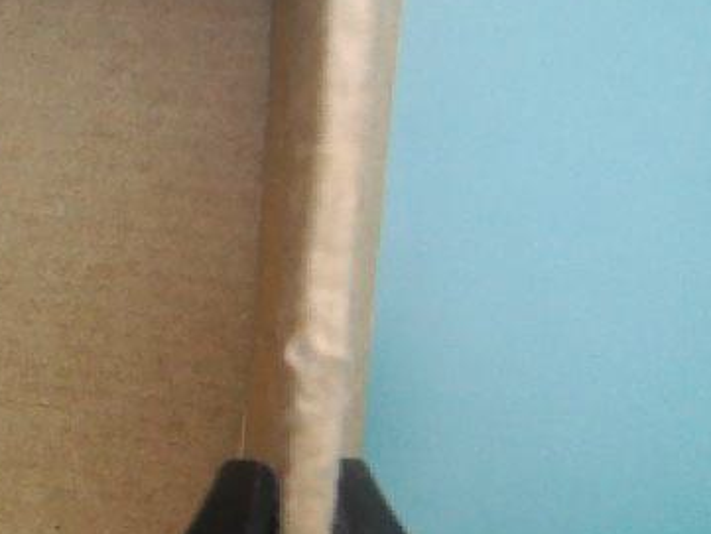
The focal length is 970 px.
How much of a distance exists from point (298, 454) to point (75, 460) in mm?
105

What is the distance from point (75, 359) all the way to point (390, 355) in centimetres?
10.4

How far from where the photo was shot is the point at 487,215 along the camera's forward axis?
0.889 feet

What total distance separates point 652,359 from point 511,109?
3.10 inches

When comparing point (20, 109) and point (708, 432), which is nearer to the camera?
point (20, 109)

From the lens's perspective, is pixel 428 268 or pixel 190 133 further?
pixel 428 268

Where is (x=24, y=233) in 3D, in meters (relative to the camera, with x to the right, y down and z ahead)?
(-0.062, -0.006, 0.180)

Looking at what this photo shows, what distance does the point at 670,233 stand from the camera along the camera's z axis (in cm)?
27.6

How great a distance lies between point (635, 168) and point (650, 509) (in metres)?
0.093

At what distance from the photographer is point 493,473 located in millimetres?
268

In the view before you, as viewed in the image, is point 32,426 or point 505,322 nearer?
point 32,426

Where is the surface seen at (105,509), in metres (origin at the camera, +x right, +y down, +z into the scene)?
(-0.049, 0.048, 0.189)

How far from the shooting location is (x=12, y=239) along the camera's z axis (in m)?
0.180

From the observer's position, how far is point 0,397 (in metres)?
0.184

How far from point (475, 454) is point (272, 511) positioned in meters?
0.171

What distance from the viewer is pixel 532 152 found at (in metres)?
0.273

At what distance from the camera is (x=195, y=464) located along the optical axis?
0.188 metres

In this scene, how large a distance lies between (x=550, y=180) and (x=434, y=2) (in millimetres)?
59

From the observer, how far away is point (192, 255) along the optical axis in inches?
7.16

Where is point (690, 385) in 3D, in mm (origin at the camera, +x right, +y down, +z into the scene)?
(91, 32, 275)

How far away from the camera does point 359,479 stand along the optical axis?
11.2 cm
